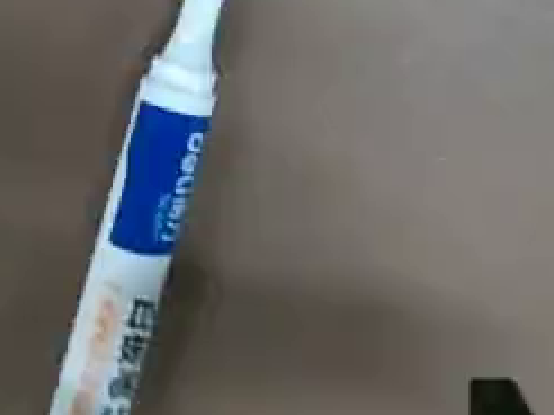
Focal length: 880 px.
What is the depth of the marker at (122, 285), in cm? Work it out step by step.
Real size: about 1.5 cm
Opposite edges: (86, 275), (162, 296)
Apparent size = sqrt((162 - 86)^2 + (296 - 275)^2) = 79 px
Depth = focal length * real size / apparent size = 880 * 1.5 / 79 = 16.7 cm
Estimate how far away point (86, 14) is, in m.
0.172
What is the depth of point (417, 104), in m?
0.176
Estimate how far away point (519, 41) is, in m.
0.175
